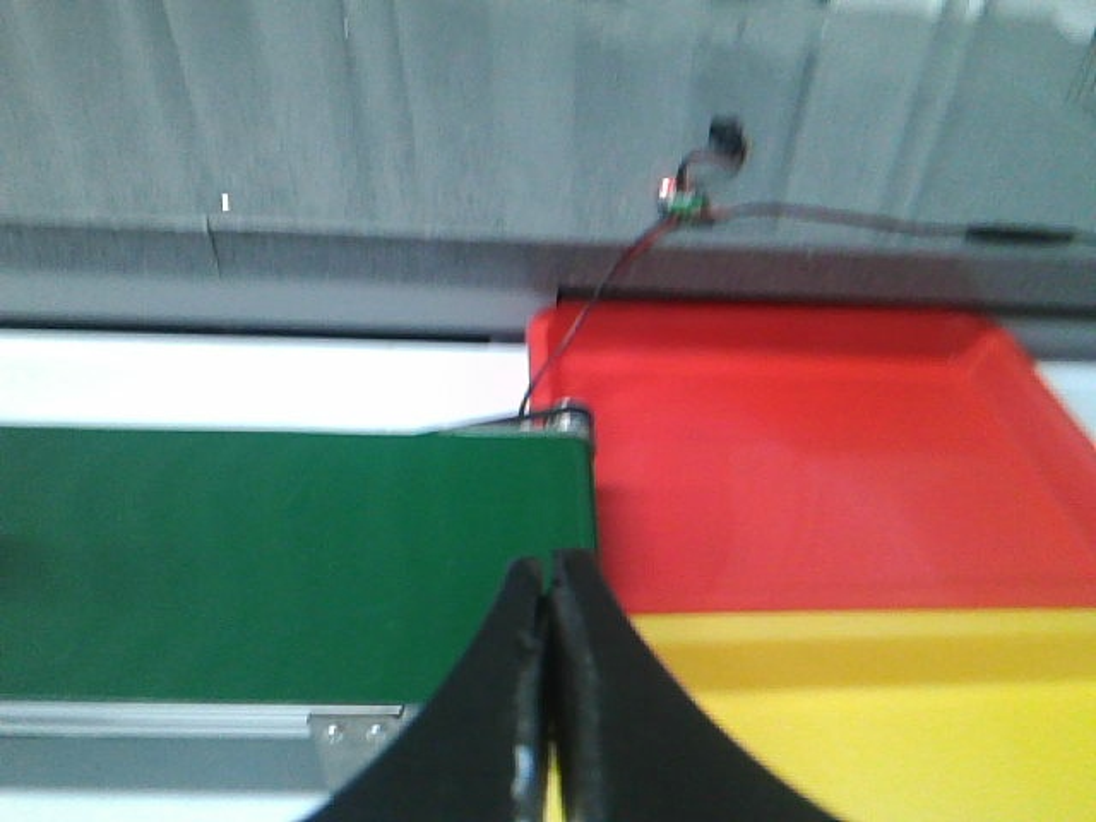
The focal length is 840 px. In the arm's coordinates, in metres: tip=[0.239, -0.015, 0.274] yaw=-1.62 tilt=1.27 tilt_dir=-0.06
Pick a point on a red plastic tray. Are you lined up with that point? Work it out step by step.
Red plastic tray: at (800, 458)
Going straight down, the gripper lands: below the picture
Gap right in the picture ≈ 0.159 m
Gap up in the picture ≈ 0.311 m
Picture right, in the arm's axes = (cos(yaw), sin(yaw)) = (cos(-1.62), sin(-1.62)) = (-0.049, -0.999)
Picture up, in the arm's axes = (-sin(yaw), cos(yaw)) = (0.999, -0.049)
Move = gap right · picture right + gap up · picture up = 0.159 · (-0.049, -0.999) + 0.311 · (0.999, -0.049) = (0.303, -0.174) m
Goal = tip + move = (0.239, -0.015) + (0.303, -0.174) = (0.542, -0.189) m
Length of the move = √(0.303² + (-0.174)²) = 0.349 m
Lined up (within 0.02 m)? 0.349 ≥ 0.02, so no
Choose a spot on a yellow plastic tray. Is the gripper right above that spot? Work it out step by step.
Yellow plastic tray: at (896, 714)
Going straight down, the gripper lands: below the picture
Gap right in the picture ≈ 0.161 m
Gap up in the picture ≈ 0.143 m
Picture right, in the arm's axes = (cos(yaw), sin(yaw)) = (cos(-1.62), sin(-1.62)) = (-0.049, -0.999)
Picture up, in the arm's axes = (-sin(yaw), cos(yaw)) = (0.999, -0.049)
Move = gap right · picture right + gap up · picture up = 0.161 · (-0.049, -0.999) + 0.143 · (0.999, -0.049) = (0.135, -0.168) m
Goal = tip + move = (0.239, -0.015) + (0.135, -0.168) = (0.374, -0.183) m
Length of the move = √(0.135² + (-0.168)²) = 0.216 m
Lined up (within 0.02 m)? 0.216 ≥ 0.02, so no
